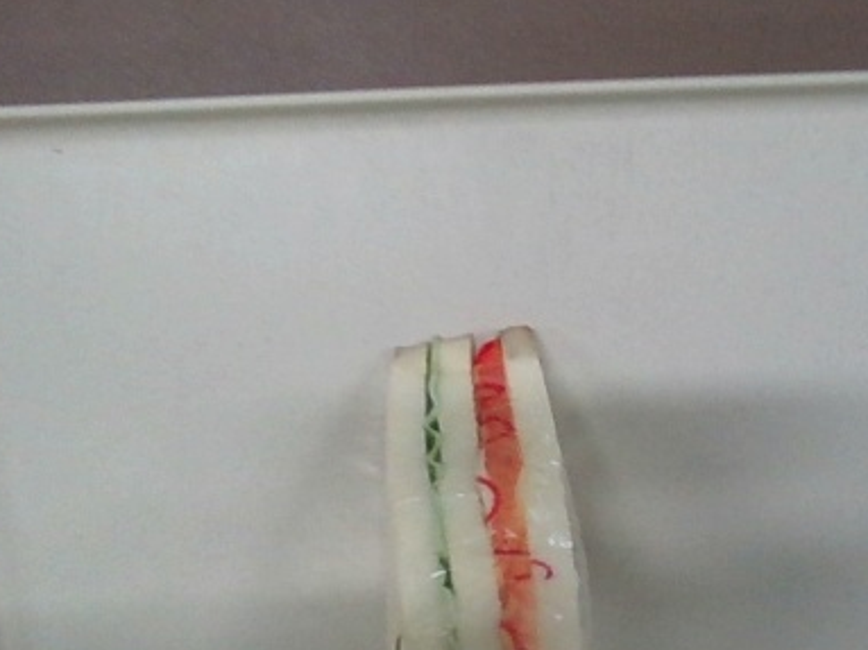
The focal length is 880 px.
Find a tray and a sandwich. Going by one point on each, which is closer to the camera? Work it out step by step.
Tray: pixel (128, 331), depth ≈ 28.0 cm
Sandwich: pixel (477, 603), depth ≈ 22.9 cm
Depths: 22.9 < 28.0
Closer: sandwich
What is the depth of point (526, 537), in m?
0.233
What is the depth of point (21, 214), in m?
0.271
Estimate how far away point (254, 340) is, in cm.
28.3
